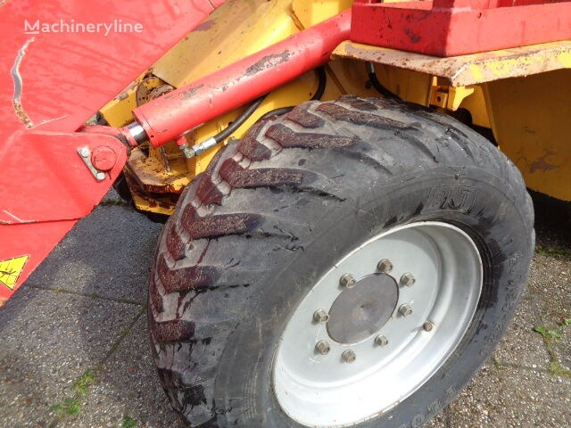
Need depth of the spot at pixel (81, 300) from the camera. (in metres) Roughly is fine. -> Roughly 2.3 m
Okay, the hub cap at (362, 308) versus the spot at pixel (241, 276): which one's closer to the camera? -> The spot at pixel (241, 276)
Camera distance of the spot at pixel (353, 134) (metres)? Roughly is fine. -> Roughly 1.3 m
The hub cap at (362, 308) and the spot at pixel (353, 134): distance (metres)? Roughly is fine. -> Roughly 0.5 m
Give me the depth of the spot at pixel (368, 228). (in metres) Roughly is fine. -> Roughly 1.3 m
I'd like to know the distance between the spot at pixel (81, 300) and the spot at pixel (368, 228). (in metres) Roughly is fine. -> Roughly 1.3 m
